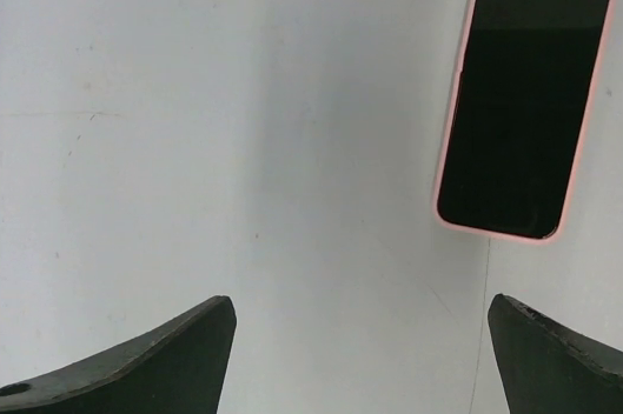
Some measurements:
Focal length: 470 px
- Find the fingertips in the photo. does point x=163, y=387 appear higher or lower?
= lower
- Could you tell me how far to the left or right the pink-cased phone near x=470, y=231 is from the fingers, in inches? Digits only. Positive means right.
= 2.7
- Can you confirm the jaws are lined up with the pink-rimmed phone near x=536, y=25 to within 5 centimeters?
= no
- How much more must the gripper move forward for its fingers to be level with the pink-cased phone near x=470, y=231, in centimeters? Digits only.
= 10.2
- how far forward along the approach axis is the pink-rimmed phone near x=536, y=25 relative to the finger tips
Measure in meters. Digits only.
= 0.180
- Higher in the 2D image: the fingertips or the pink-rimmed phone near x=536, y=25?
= the pink-rimmed phone near x=536, y=25
